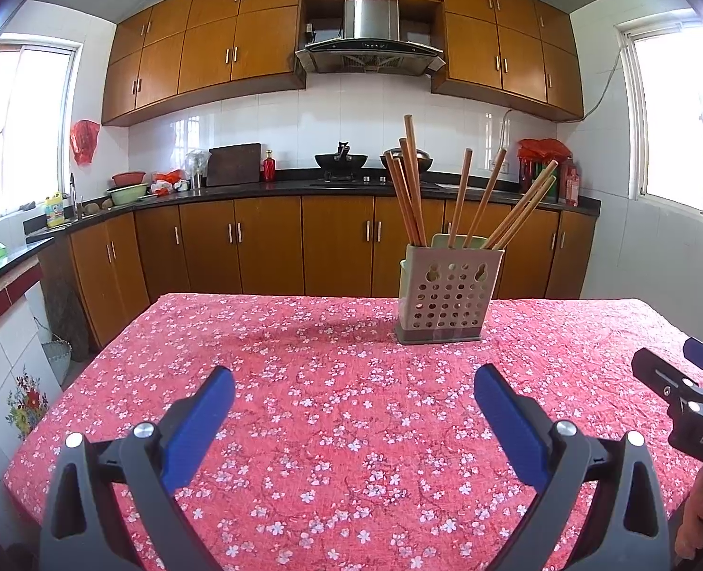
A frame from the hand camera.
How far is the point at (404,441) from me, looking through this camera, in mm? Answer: 240 mm
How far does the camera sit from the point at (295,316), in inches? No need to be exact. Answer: 18 in
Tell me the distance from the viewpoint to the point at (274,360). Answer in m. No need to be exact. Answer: 0.35 m
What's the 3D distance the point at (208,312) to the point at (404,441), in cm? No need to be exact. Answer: 38 cm
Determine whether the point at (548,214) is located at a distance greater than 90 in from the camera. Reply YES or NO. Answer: NO
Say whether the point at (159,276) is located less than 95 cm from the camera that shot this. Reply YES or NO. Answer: NO
